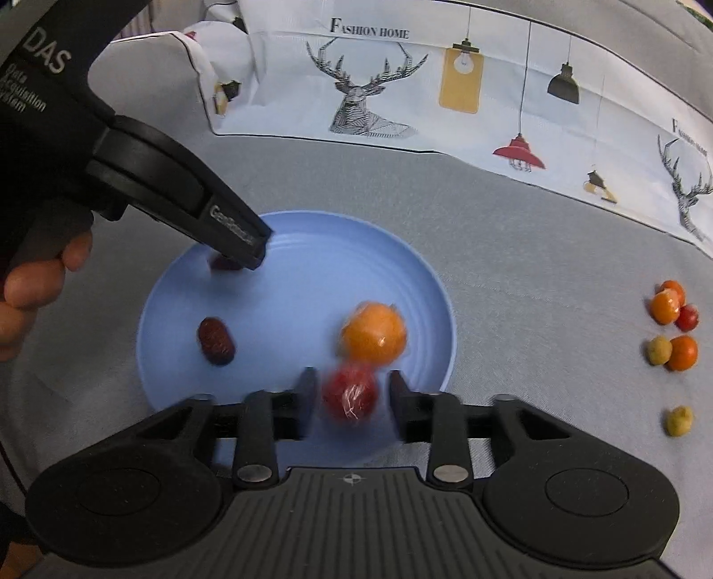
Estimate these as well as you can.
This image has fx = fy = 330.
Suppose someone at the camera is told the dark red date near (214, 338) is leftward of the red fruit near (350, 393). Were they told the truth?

Yes

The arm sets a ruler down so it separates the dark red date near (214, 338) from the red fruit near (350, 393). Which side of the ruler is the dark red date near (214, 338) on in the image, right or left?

Left

